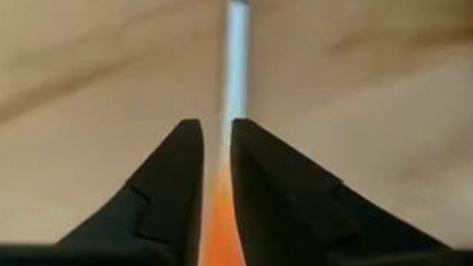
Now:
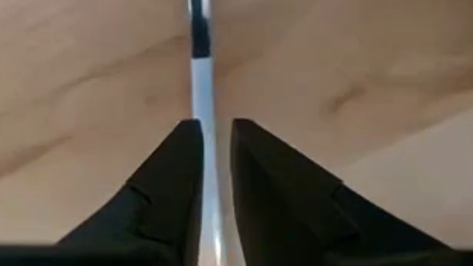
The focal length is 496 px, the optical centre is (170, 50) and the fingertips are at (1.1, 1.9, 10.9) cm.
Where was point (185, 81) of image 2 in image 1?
[223, 22]
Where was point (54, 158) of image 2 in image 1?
[120, 77]
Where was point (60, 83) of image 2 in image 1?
[129, 16]
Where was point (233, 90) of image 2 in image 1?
[260, 32]
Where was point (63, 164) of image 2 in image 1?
[126, 83]
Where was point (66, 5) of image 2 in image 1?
out of view
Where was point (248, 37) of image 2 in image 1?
out of view
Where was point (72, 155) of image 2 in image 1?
[134, 74]
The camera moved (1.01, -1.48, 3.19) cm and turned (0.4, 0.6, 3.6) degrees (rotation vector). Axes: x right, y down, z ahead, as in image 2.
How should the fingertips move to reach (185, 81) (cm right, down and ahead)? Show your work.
Same point in image 1: (223, 22)
Lens distortion: small
Without the rotation = (223, 22) rotated by (-0.4, -0.6, -3.6) degrees = (216, 22)
Shift in y = 22 − 81 = -59 px
Pixels from centre = 22 − 50 = -28 px
Depth = (focal length × move down − pixels from centre × move ahead) ÷ shift = (496 × (-1.48) − (-28) × 3.19) ÷ (-59) = (-734.08 − (-89.32)) ÷ (-59) = -644.76 ÷ (-59) = 10.9 cm
Right of the camera = (x − centre x) × depth ÷ focal length = (185 − 170) × 10.9 ÷ 496 = 0.3 cm
Down from the camera = (y − centre y) × depth ÷ focal length = (81 − 50) × 10.9 ÷ 496 = 0.7 cm
From the fingertips = (right, down, depth) − fingertips = (0.3, 0.7, 10.9) − (1.1, 1.9, 10.9) = (-0.8, -1.2, 0.0) cm
If I closed now, would that point be between the fingertips? maybe
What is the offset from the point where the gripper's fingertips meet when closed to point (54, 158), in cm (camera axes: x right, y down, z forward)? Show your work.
Same point in image 1: (120, 77)
Lens distortion: small
Without the rotation = (120, 77) rotated by (-0.4, -0.6, -3.6) degrees = (117, 84)
Shift in y = 84 − 158 = -74 px
Pixels from centre = 84 − 50 = 34 px
Depth = (focal length × move down − pixels from centre × move ahead) ÷ shift = (496 × (-1.48) − 34 × 3.19) ÷ (-74) = (-734.08 − 108.46) ÷ (-74) = -842.54 ÷ (-74) = 11.4 cm
Right of the camera = (x − centre x) × depth ÷ focal length = (54 − 170) × 11.4 ÷ 496 = -2.7 cm
Down from the camera = (y − centre y) × depth ÷ focal length = (158 − 50) × 11.4 ÷ 496 = 2.5 cm
From the fingertips = (right, down, depth) − fingertips = (-2.7, 2.5, 11.4) − (1.1, 1.9, 10.9) = (-3.8, 0.6, 0.5) cm
If I closed now, would that point be between the fingertips? maybe
